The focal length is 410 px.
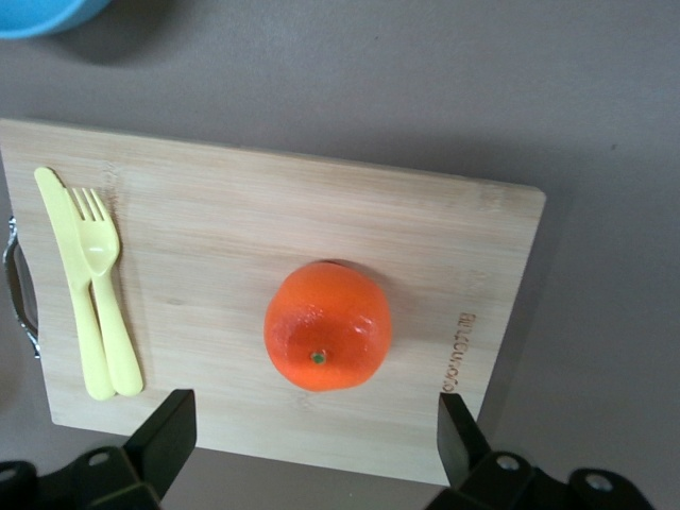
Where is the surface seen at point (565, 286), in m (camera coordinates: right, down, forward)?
(0.147, 0.018, 0.271)

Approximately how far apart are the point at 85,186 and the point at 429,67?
220mm

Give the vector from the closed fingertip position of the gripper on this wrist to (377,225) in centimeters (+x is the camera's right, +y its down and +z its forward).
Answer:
(3.1, -8.3, 8.7)

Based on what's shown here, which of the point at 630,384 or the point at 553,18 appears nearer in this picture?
the point at 553,18

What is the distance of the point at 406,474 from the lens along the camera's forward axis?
12.74 inches

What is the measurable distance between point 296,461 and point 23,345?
9.16 inches

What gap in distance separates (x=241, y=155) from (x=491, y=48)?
15.2cm

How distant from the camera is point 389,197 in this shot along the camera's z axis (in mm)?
245

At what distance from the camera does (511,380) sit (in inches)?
11.84

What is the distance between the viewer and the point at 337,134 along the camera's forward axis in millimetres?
246

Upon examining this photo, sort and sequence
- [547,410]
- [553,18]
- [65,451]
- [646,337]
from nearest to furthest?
1. [553,18]
2. [646,337]
3. [547,410]
4. [65,451]

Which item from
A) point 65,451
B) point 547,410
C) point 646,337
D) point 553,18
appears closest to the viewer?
point 553,18

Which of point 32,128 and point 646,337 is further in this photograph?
point 646,337

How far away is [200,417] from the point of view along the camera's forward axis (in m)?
0.318

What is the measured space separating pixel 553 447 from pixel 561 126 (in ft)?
0.795

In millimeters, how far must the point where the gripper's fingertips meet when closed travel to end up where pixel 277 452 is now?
189

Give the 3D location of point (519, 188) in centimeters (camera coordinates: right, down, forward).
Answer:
(10.2, -4.1, 23.8)

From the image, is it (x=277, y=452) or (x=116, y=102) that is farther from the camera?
(x=277, y=452)

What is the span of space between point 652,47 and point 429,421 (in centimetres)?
26.8

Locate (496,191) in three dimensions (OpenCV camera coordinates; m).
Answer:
(0.089, -0.039, 0.239)

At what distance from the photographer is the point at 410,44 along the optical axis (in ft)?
0.742

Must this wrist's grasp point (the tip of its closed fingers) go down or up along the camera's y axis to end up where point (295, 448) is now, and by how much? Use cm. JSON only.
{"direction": "down", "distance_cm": 8.6}

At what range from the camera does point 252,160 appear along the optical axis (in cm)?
24.3

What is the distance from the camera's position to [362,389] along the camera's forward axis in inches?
11.71

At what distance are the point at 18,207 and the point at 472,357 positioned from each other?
0.316 m

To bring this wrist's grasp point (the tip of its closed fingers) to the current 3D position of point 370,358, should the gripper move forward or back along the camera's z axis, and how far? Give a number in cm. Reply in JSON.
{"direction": "forward", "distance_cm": 6.3}

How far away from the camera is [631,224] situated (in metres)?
0.254
